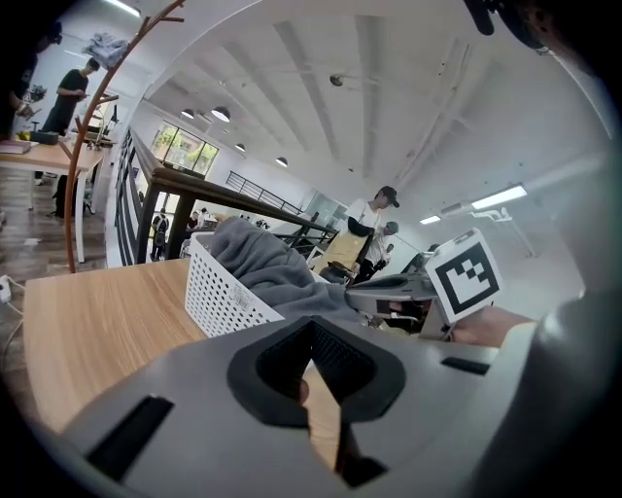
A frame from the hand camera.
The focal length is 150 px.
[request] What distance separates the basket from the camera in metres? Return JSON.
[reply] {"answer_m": 0.24}
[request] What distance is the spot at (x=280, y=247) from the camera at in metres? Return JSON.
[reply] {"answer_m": 0.28}
